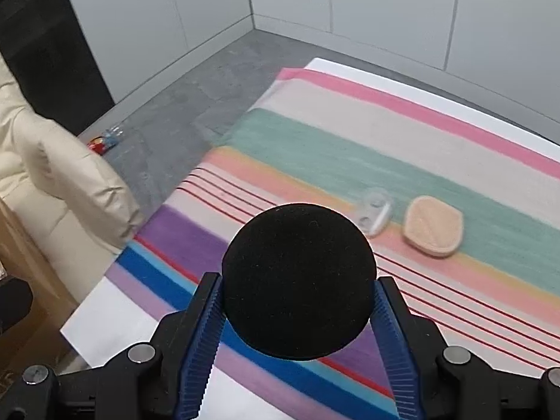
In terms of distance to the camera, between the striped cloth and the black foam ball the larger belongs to the striped cloth.
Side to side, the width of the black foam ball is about 5 centimetres.
